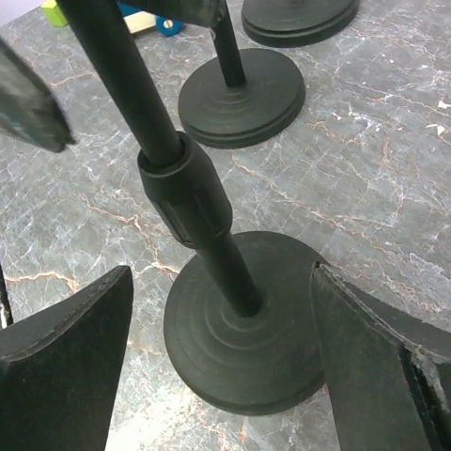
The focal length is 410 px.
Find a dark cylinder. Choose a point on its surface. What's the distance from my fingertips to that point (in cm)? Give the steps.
Where the fingertips would meet: pixel (221, 272), depth ≈ 15.0 cm
Dark cylinder: pixel (87, 19), depth ≈ 9.0 cm
Ahead = object depth - fingertip depth = 9.0 - 15.0 = -6.0 cm
Right of the fingertips ≈ -2.9 cm
Down from the fingertips ≈ -6.3 cm
Total distance = √(ahead² + right² + down²) = √((-6.0)² + (-2.9)² + (-6.3)²) = 9.2 cm
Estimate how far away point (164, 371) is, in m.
0.242
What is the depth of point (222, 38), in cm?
29.8
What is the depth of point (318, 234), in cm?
26.6
